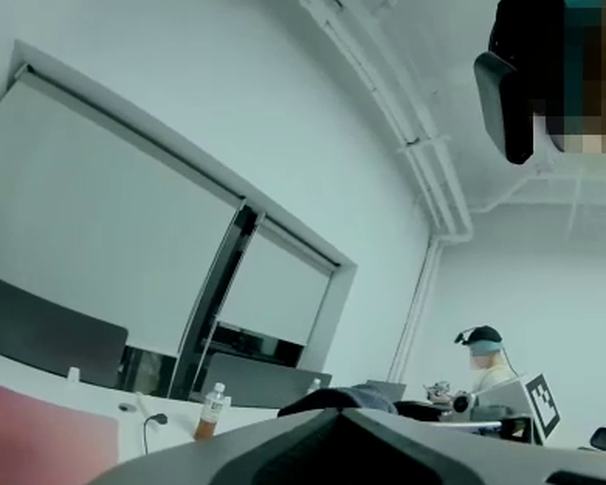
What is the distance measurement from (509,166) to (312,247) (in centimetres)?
197.3

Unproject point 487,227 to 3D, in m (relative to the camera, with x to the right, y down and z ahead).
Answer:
(1.816, -0.244, 1.956)

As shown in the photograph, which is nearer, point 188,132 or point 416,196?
point 188,132

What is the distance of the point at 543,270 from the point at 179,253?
2.62m

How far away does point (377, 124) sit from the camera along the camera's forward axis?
60.62 inches

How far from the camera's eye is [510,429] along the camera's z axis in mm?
92

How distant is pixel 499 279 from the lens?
64.92 inches

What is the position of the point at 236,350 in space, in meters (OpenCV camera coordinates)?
(-0.362, 0.549, 1.119)

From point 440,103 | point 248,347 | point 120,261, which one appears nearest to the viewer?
point 120,261

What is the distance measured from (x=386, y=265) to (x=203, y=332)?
1.27 meters

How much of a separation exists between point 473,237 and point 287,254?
1905 mm

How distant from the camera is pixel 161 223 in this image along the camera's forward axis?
90.0 cm

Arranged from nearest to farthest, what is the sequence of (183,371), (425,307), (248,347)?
(183,371) < (248,347) < (425,307)

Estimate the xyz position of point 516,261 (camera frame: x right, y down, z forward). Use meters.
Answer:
(1.914, 0.065, 1.617)

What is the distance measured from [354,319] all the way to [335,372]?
361mm

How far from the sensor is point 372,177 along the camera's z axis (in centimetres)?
152.1

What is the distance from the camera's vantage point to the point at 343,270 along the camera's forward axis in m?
1.46

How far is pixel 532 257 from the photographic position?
153.2cm

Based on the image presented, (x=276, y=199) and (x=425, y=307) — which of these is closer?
(x=276, y=199)

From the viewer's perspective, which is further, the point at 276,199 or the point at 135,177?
the point at 276,199

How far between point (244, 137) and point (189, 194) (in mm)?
323

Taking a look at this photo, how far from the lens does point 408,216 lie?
1.83 meters

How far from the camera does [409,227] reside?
184.8 centimetres
